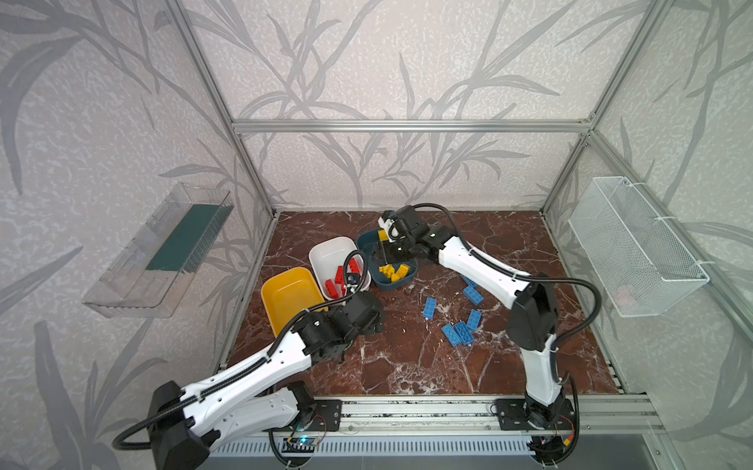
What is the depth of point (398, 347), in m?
0.871
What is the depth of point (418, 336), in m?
0.892
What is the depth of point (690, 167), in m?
0.671
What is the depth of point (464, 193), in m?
1.214
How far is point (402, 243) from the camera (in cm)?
73.9
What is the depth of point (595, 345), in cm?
87.3
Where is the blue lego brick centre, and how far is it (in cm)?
(431, 303), 94.0 cm
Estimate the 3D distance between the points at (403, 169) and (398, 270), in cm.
39.8
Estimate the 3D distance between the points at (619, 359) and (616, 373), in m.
0.042
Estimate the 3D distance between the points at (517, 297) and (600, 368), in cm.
56.7
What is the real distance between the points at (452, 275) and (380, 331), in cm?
42.1
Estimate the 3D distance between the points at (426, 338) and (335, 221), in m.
0.598
